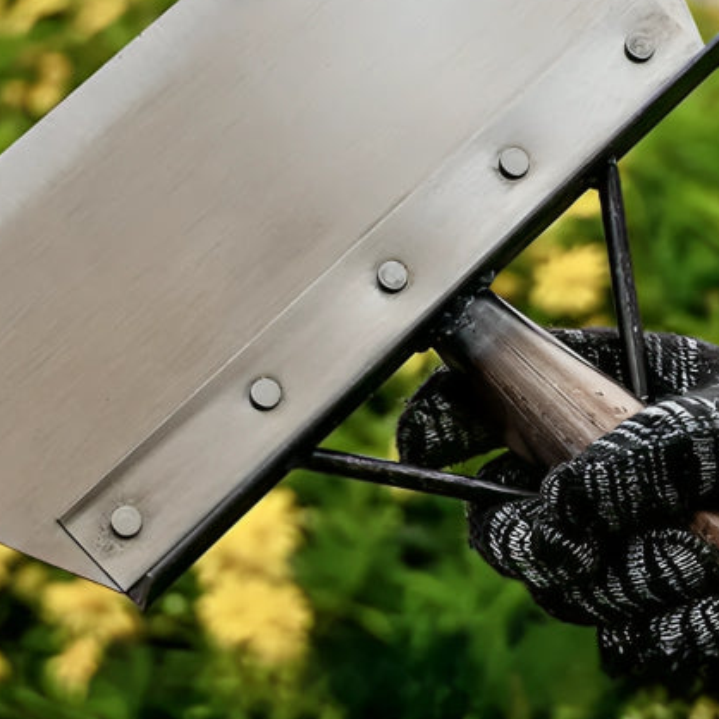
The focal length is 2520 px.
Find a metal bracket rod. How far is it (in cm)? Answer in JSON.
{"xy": [623, 279], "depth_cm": 70.7}
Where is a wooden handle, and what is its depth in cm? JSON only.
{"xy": [573, 415], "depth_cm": 70.2}
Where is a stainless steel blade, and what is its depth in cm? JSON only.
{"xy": [257, 186], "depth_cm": 69.1}
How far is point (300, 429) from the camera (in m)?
0.672
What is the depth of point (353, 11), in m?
0.702
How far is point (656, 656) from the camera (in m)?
0.691
